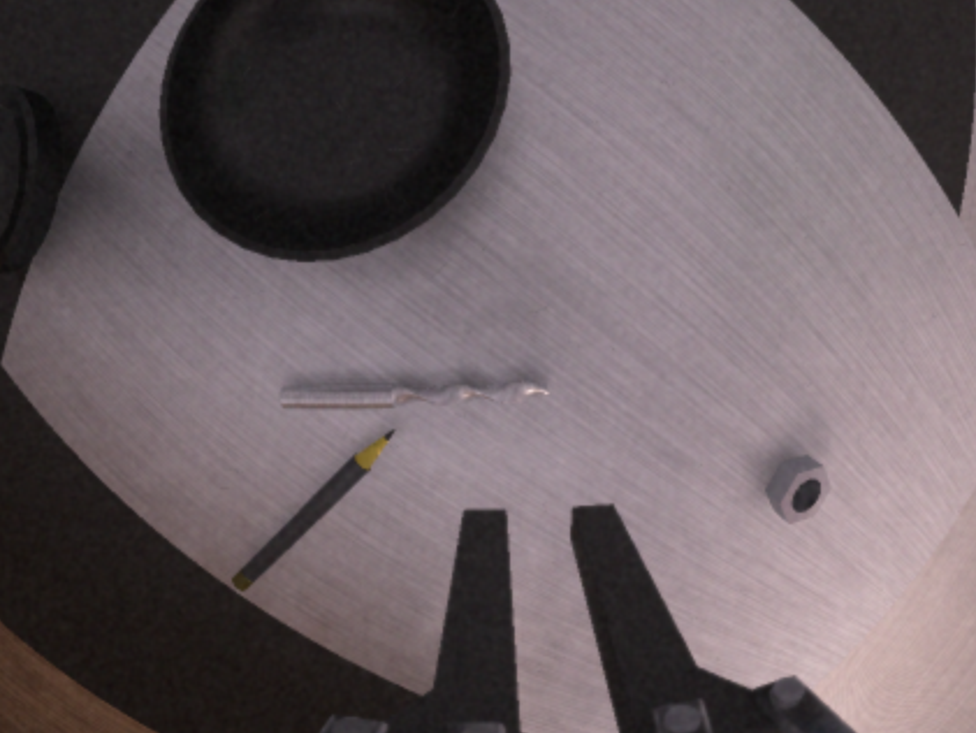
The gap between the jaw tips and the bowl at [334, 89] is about 6 in.
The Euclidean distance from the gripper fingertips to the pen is 4 in.
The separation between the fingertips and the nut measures 6 in.
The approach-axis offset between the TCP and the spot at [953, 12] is 4 in.
